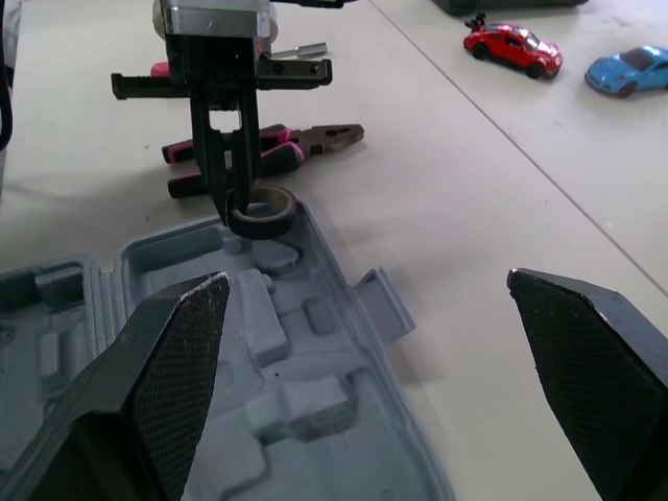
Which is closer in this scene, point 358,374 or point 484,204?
point 358,374

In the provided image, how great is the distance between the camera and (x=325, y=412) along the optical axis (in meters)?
0.193

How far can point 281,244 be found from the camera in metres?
0.257

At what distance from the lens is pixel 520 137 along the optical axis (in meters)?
0.341

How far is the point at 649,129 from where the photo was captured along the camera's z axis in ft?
1.154

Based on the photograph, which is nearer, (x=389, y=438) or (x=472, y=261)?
(x=389, y=438)

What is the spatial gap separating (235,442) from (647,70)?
459 millimetres

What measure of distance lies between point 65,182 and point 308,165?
180 mm

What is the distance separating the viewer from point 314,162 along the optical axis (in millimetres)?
315

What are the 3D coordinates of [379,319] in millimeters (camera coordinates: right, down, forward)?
(21, 35, 214)

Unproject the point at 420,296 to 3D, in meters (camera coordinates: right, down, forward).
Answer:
(0.047, 0.027, 0.242)

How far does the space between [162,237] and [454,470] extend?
0.664 feet

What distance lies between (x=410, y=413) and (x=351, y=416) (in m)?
0.029

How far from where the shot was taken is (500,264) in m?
0.259

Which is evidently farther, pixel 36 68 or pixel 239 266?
pixel 36 68

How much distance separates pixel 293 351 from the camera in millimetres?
216

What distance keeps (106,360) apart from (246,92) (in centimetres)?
18.9

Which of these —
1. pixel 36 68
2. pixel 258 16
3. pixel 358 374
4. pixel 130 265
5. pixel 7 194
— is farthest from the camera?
pixel 36 68

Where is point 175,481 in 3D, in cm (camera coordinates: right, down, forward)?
(-2.8, 3.9, 6.8)

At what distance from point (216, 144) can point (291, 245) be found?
0.074 meters

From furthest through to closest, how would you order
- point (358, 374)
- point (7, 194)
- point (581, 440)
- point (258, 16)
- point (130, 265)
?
point (7, 194) > point (130, 265) > point (358, 374) > point (258, 16) > point (581, 440)

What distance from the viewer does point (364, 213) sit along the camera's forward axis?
28.3 cm

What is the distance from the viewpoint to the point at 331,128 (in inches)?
12.72
